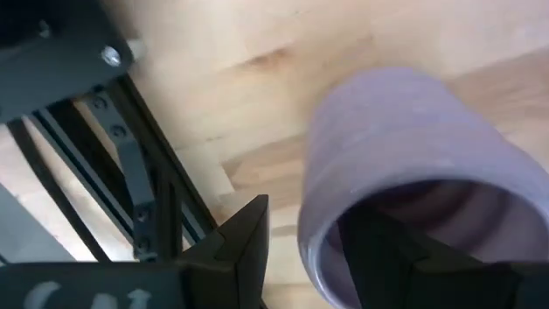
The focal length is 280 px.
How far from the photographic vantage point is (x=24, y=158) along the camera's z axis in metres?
0.231

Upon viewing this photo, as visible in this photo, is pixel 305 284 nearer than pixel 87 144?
No

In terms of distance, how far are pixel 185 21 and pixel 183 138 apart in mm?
81

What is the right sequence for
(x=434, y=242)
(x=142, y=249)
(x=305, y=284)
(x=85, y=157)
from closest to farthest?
(x=434, y=242), (x=142, y=249), (x=85, y=157), (x=305, y=284)

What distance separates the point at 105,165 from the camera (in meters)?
0.221

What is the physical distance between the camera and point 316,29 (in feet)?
0.524

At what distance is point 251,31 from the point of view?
0.165m

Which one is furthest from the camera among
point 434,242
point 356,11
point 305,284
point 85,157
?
point 305,284

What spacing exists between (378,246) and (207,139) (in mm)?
158

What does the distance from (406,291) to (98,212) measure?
28.4 cm

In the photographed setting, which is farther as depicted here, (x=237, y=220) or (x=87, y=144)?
(x=87, y=144)

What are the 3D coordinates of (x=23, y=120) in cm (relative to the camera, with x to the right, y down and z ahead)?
(-19.8, -2.7, 22.1)

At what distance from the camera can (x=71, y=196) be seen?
0.259m

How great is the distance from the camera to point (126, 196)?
0.757 feet

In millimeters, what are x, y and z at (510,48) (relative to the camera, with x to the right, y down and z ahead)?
(128, -57, 152)

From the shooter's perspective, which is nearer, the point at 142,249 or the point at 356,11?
the point at 356,11

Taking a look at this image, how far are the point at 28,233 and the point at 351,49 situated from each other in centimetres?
36.4

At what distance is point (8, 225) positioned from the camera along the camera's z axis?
0.972 ft

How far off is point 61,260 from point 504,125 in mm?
430

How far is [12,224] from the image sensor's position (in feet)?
0.969

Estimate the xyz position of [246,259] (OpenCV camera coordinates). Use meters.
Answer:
(-0.007, 0.024, 0.065)

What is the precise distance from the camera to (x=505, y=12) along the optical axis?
0.144m

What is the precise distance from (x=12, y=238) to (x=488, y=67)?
1.491 feet
